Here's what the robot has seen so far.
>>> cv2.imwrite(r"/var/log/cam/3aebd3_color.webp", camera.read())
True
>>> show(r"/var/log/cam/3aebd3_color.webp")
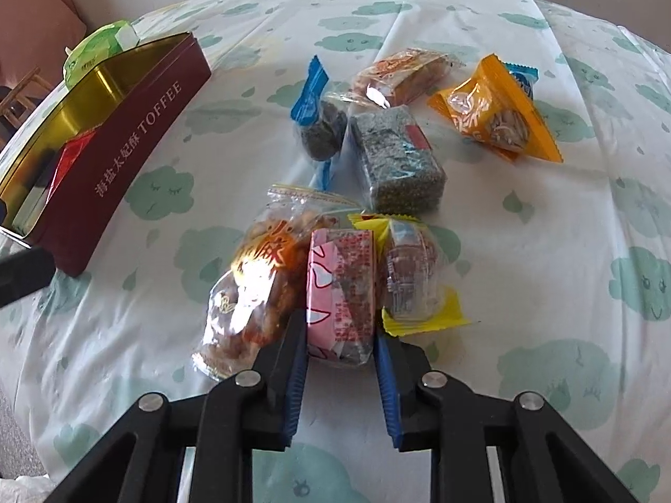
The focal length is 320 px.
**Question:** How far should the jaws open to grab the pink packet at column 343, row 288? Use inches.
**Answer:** 0.9 inches.

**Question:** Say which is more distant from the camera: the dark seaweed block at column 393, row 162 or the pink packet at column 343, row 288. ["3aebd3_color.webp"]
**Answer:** The dark seaweed block.

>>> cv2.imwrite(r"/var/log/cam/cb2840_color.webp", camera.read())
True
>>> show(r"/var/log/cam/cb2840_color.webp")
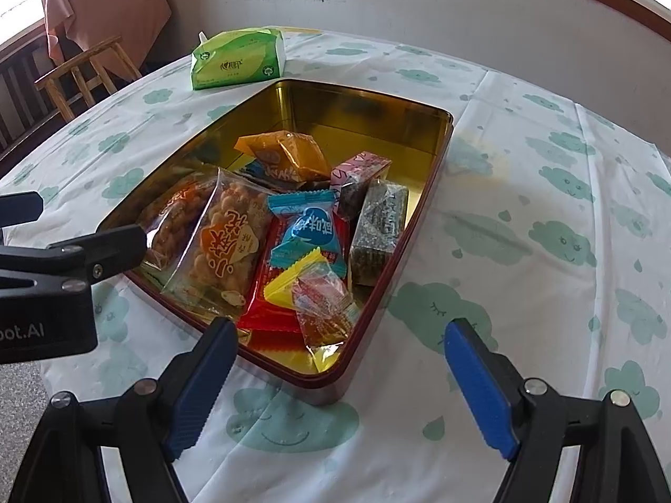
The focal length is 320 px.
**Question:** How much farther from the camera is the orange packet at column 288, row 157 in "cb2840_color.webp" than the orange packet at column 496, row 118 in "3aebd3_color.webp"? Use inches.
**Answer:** 2.5 inches.

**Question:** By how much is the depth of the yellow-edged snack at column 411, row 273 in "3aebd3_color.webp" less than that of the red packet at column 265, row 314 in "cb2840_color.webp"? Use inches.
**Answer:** 2.1 inches.

